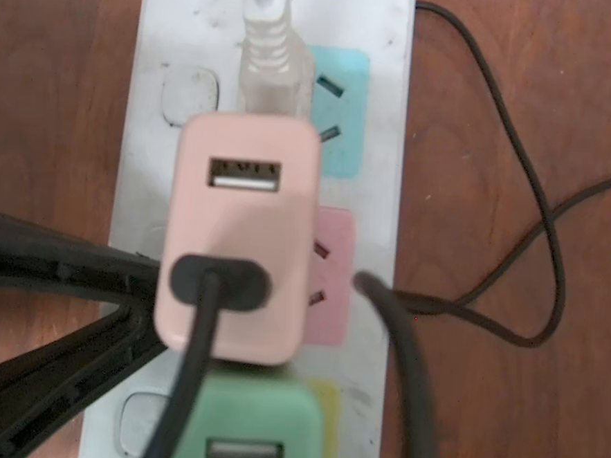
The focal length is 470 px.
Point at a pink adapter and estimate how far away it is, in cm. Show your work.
Position in the image: (246, 158)
Opposite edges: (223, 358), (258, 115)
Apparent span = √((258 - 223)² + (358 - 115)²) = 246 px
True span ≈ 3.9 cm
Distance from the camera = focal length × true span / apparent span = 470 × 3.9 / 246 = 7.5 cm
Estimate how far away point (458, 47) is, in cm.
16.1
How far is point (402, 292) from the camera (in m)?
0.151
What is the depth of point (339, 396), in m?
0.117
